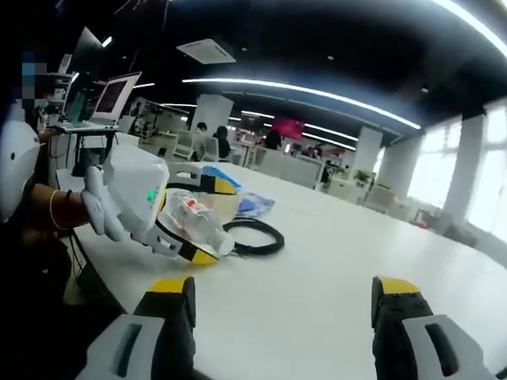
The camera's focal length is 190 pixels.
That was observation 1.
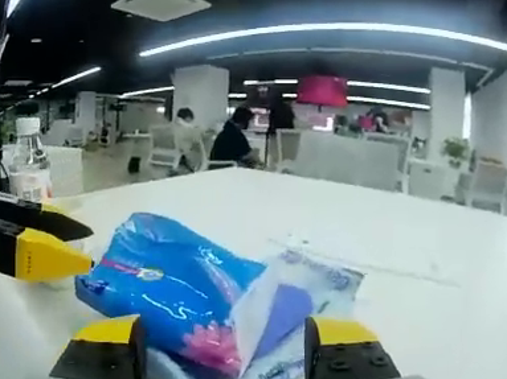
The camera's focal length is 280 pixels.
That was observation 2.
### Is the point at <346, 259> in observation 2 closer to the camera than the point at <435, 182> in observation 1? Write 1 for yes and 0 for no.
1

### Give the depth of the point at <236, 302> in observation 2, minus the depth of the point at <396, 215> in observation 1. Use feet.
-7.9

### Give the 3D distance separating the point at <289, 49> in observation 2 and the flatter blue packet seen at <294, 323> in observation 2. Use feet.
18.3

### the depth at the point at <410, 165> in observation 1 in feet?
11.5

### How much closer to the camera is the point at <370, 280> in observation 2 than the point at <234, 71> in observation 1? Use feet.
12.2

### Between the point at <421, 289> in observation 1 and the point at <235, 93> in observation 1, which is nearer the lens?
point at <421, 289> in observation 1

